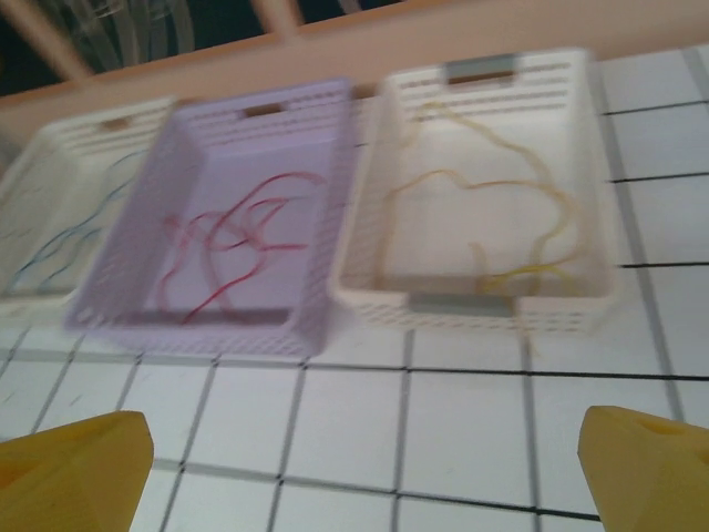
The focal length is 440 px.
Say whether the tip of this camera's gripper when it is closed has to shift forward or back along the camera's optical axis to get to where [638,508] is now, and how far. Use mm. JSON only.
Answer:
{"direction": "back", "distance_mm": 18}

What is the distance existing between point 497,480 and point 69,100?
2.664 ft

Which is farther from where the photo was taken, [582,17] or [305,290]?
[582,17]

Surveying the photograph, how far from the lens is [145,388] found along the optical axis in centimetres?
45.5

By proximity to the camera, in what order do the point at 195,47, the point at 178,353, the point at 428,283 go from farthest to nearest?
1. the point at 195,47
2. the point at 178,353
3. the point at 428,283

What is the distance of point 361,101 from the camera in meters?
0.619

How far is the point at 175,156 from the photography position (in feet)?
1.917

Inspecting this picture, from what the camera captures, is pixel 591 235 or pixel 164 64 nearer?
pixel 591 235

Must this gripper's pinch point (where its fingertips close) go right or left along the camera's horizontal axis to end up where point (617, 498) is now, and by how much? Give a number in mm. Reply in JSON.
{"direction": "right", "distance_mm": 47}

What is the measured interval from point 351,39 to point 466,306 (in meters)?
0.417

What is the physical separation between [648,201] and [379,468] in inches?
13.67

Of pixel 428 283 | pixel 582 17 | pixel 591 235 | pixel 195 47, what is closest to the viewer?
pixel 591 235

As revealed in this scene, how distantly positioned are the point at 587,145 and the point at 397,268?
21.0 centimetres

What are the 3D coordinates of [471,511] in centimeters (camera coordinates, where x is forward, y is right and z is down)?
(31.6, 8.5, 17.5)

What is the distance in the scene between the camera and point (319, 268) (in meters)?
0.413

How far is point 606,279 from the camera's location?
30.9 centimetres

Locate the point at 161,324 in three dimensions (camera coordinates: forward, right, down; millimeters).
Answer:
(492, -218, 60)

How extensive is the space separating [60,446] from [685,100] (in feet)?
1.960

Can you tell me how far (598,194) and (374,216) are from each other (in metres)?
0.201

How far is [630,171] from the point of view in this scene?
0.433 meters

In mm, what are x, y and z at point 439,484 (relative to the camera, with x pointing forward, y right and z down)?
(331, 65, 163)

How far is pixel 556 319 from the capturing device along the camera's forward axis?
12.81 inches

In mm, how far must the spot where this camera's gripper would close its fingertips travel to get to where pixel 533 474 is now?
283

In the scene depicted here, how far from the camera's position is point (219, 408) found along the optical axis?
41.8 centimetres

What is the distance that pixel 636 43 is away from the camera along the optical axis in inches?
20.42

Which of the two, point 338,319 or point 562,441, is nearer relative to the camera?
point 562,441

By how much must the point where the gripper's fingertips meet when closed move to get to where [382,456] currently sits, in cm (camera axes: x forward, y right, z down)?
(26.1, 2.1, 11.6)
